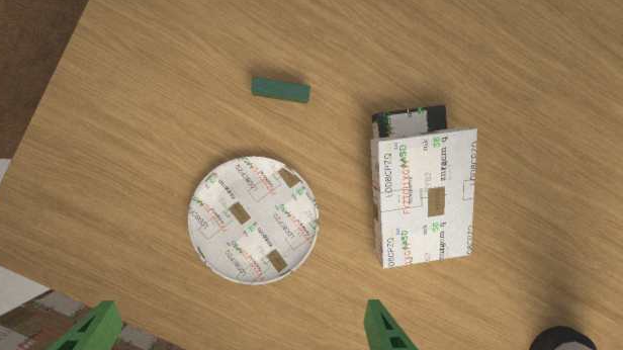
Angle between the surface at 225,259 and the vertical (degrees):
75
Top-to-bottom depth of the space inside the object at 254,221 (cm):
1.0
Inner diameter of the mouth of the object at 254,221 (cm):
15.2
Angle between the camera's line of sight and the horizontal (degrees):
83
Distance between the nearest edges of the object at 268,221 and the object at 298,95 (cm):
7.1
